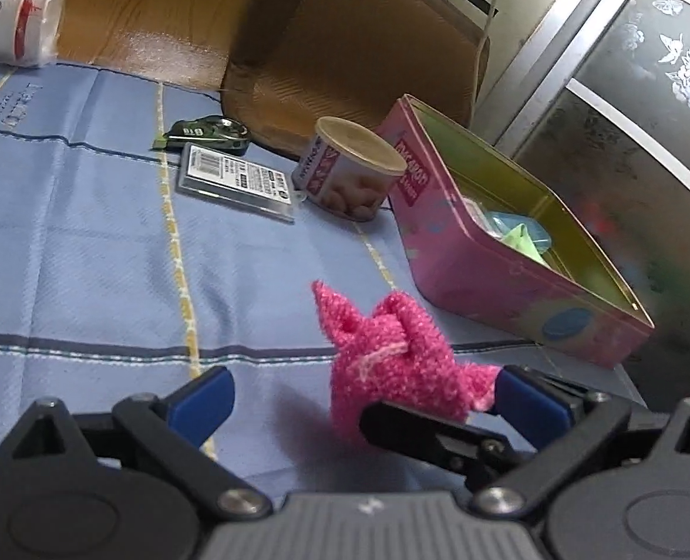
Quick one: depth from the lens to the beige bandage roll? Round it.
I can't tell, because I don't see any beige bandage roll.
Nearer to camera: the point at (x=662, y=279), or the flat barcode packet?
the flat barcode packet
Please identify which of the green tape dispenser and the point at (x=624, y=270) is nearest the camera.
the green tape dispenser
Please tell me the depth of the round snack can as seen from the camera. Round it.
33 centimetres
